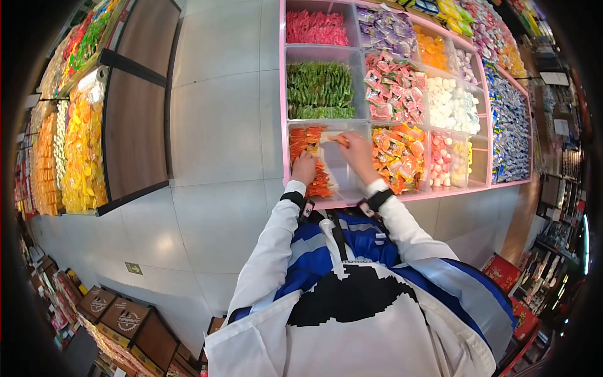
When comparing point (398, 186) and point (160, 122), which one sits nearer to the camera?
point (398, 186)

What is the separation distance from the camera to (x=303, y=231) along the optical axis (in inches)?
19.72

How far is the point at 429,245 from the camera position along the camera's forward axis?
331mm

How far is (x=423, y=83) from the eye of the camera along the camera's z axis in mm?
526

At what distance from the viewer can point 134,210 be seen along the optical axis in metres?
1.21

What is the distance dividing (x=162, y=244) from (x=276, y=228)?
1593mm

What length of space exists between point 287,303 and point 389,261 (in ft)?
0.97

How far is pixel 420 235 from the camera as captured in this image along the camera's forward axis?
1.190 feet

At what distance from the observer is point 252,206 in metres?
1.41

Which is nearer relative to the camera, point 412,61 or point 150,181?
point 412,61

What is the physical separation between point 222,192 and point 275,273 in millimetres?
1176

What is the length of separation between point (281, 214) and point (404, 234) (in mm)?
282

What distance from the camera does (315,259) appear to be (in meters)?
0.40

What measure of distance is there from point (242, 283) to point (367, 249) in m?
0.28

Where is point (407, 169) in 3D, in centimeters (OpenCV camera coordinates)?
(33.6, -6.5, 58.7)

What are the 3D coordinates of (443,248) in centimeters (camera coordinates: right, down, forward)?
(27.7, 12.1, 31.0)

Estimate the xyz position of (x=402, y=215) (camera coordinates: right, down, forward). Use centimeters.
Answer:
(21.1, 5.9, 39.2)

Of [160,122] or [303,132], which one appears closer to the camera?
[303,132]

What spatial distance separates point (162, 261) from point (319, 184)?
5.600ft

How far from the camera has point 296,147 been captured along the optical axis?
2.038ft

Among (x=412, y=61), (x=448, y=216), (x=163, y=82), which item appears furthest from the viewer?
(x=448, y=216)

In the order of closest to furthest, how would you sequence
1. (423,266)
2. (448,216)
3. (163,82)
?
1. (423,266)
2. (163,82)
3. (448,216)

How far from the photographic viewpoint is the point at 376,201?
44.0 cm
